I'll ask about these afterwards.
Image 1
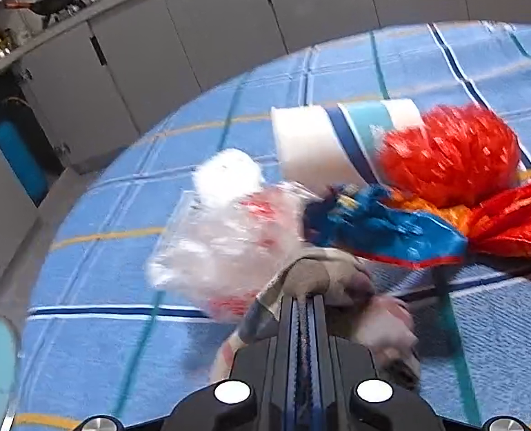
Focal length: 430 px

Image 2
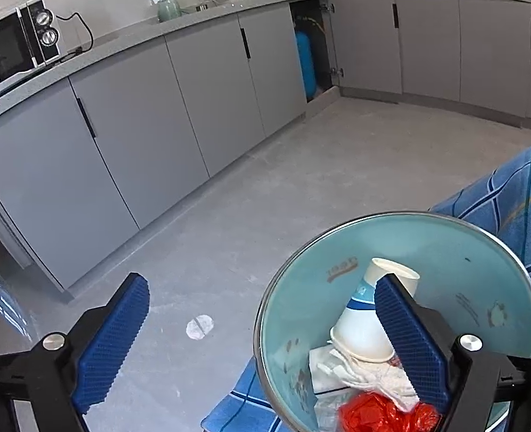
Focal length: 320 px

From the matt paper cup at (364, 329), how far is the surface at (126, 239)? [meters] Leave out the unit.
1.099

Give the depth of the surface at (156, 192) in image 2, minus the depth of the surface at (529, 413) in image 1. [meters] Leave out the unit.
1.089

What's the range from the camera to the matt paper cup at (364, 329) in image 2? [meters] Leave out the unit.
0.269

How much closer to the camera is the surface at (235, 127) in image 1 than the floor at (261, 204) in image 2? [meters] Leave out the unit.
0.906

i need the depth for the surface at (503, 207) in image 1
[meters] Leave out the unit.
0.182

